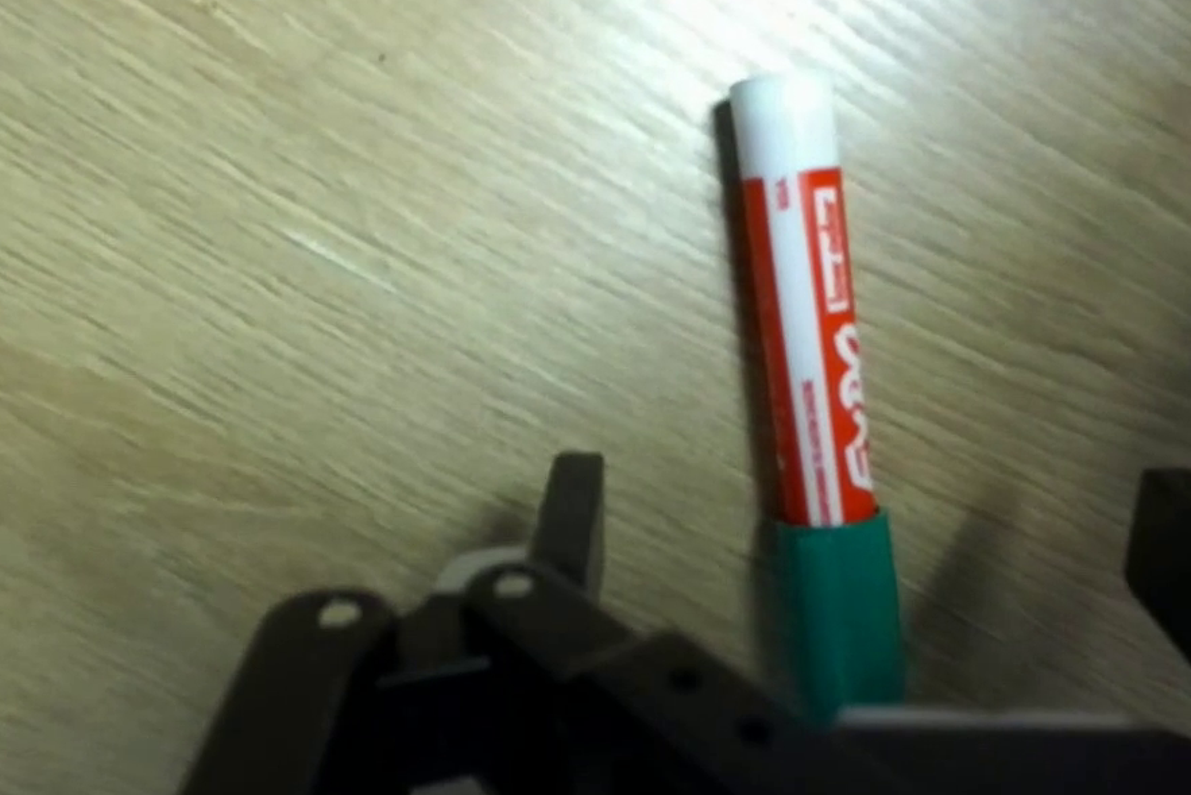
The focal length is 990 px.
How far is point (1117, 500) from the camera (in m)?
0.211
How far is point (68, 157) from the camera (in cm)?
18.1
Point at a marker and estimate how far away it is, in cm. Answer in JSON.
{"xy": [831, 529], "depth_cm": 18.6}
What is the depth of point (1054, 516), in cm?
21.0
